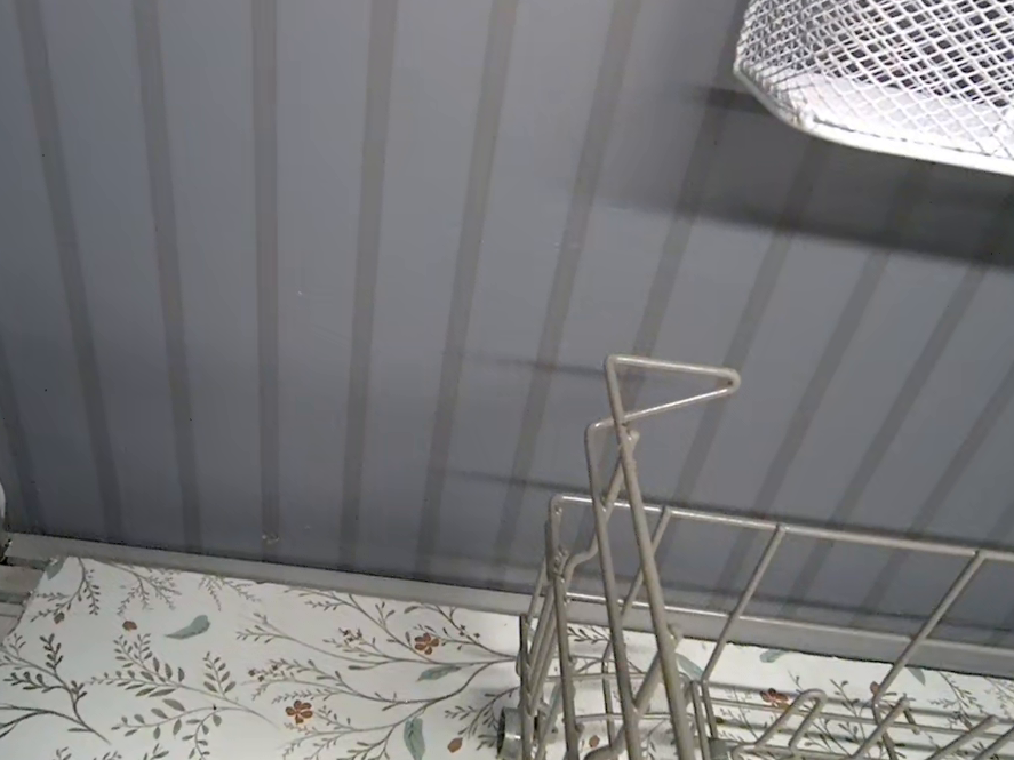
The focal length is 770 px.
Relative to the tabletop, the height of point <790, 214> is 27.7 centimetres.
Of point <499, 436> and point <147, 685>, point <147, 685> is lower.
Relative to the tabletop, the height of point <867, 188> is 29.5 centimetres.
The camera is 41.6 centimetres above the tabletop.
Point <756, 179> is 29.1 centimetres above the tabletop.
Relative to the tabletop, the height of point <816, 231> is 27.0 centimetres.
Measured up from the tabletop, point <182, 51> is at 30.8 centimetres.
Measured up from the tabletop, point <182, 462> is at 5.8 centimetres.
